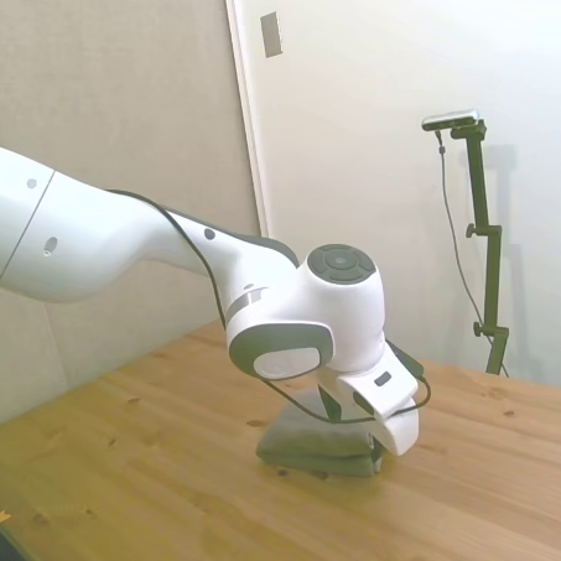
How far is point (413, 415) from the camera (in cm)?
56.5
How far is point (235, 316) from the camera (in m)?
0.514
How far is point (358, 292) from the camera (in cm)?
48.5
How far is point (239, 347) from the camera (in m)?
0.497
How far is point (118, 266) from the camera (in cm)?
42.5
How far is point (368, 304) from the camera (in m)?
0.495
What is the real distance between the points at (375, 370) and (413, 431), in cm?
8.9
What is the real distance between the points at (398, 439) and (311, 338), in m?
0.177
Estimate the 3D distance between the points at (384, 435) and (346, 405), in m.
0.069
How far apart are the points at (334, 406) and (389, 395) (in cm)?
19.4
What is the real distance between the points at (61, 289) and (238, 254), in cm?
21.5
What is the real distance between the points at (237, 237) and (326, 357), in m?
0.178
